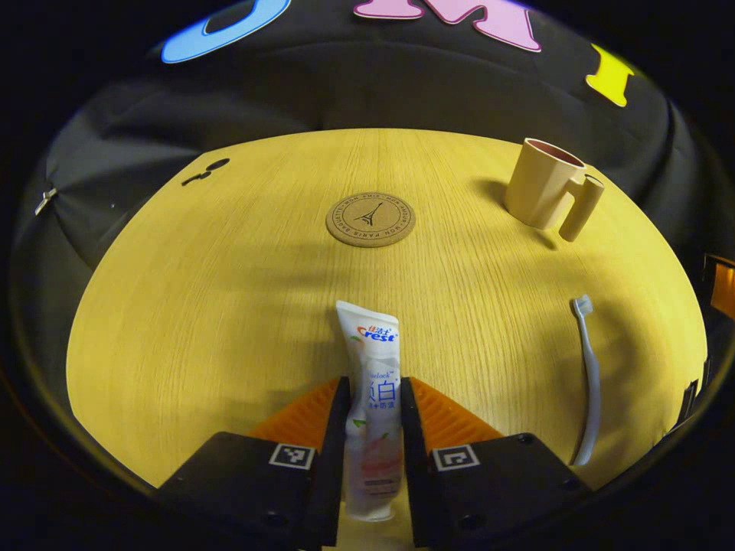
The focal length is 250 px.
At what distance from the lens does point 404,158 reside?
0.339 meters

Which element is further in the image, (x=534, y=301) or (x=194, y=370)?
(x=534, y=301)

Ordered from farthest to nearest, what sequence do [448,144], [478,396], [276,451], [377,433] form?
[448,144] > [478,396] > [377,433] > [276,451]

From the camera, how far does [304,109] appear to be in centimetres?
37.8

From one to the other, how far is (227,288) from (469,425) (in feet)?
0.714

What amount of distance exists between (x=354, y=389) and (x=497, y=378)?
10.1 cm

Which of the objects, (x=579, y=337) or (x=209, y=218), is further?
(x=209, y=218)

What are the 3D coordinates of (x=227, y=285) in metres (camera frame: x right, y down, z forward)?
(-0.131, 0.010, 0.201)

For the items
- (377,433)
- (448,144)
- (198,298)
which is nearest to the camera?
(377,433)

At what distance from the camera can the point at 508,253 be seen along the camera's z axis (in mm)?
212

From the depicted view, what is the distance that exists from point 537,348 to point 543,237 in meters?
0.154

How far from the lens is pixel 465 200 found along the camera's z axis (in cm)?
26.7

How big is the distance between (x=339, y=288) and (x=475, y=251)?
0.132 meters

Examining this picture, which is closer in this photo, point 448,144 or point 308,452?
point 308,452

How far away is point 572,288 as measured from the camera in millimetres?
183

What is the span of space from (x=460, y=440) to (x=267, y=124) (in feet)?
2.012

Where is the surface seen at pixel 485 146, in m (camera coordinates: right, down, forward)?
(0.239, -0.306, 0.398)

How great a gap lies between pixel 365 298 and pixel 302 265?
2.70 inches

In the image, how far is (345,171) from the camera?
0.315 metres

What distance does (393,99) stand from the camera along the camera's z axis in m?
0.362

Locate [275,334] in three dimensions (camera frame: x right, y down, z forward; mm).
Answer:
(-70, 50, 172)

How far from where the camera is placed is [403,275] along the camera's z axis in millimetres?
201

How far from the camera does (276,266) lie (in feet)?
0.696
